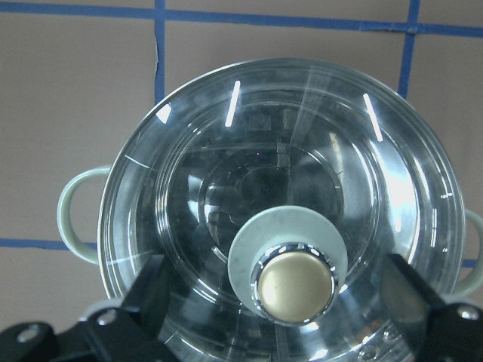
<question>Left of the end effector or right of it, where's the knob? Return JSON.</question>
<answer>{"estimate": "right"}</answer>
